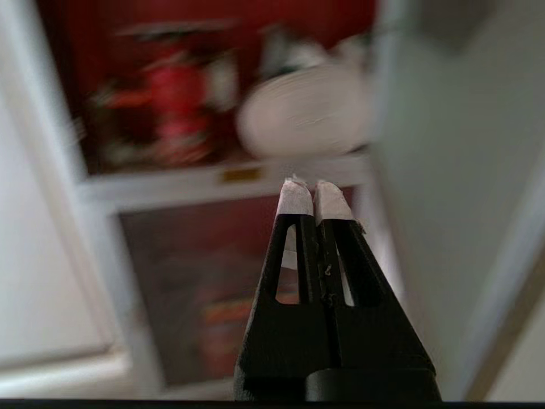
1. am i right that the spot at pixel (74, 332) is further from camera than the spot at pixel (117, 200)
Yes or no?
Yes.
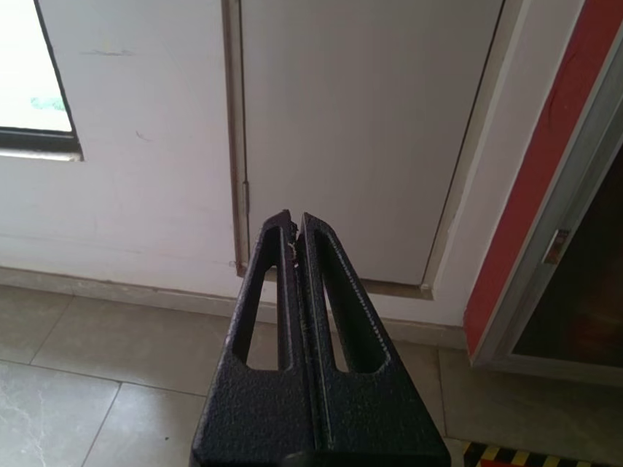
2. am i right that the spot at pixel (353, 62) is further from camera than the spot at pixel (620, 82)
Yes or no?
Yes.
